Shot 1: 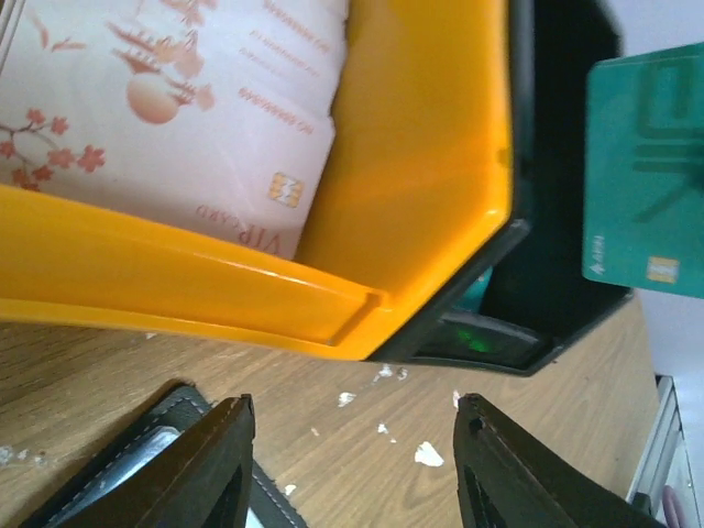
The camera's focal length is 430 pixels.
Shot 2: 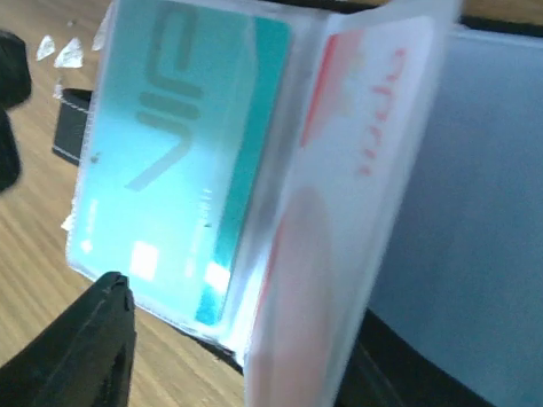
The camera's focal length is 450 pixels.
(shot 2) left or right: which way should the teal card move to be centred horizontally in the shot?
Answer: right
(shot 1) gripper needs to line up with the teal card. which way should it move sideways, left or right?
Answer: right
